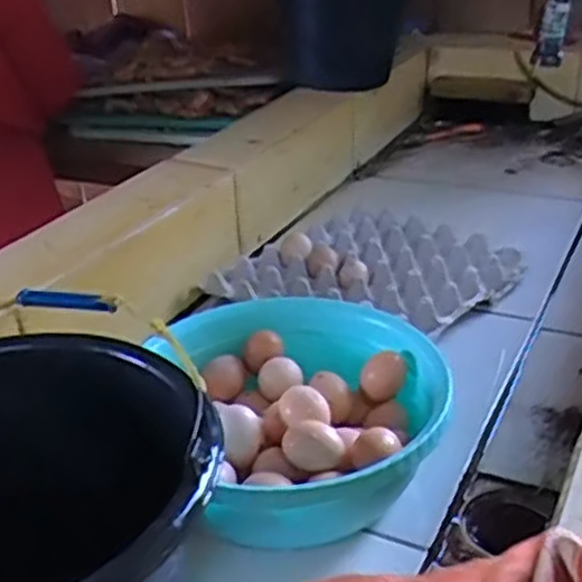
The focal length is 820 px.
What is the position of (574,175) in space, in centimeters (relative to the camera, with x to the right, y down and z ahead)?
(46.8, -19.0, 136.5)

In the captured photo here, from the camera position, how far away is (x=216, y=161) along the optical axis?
3.496ft

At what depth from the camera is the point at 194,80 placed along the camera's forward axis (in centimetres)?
149.3

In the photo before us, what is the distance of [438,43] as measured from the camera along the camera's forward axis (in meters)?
1.594

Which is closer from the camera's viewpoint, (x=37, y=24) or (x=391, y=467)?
(x=391, y=467)

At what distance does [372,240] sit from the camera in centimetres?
108.9

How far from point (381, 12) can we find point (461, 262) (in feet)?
1.535

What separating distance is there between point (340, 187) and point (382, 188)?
0.076 meters

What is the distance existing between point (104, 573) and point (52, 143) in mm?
1295

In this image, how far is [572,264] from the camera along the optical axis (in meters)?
1.160

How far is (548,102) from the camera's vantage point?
1.581 metres

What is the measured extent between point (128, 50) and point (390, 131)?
0.580m

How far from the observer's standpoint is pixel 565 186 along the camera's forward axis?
1.322 meters

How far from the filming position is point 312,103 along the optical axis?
120.9 centimetres

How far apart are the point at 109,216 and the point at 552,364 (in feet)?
1.750

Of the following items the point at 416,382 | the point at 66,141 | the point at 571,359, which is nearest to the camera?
the point at 416,382

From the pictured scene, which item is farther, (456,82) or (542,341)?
(456,82)

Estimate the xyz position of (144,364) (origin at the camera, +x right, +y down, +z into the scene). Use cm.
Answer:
(-9.8, 4.9, 55.0)

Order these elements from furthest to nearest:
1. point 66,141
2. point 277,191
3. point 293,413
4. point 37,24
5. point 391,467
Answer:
point 66,141
point 37,24
point 277,191
point 293,413
point 391,467

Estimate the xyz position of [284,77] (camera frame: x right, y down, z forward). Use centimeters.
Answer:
(-1.0, -36.4, 142.1)

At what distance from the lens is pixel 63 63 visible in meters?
1.379

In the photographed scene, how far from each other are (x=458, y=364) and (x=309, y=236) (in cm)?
26.3
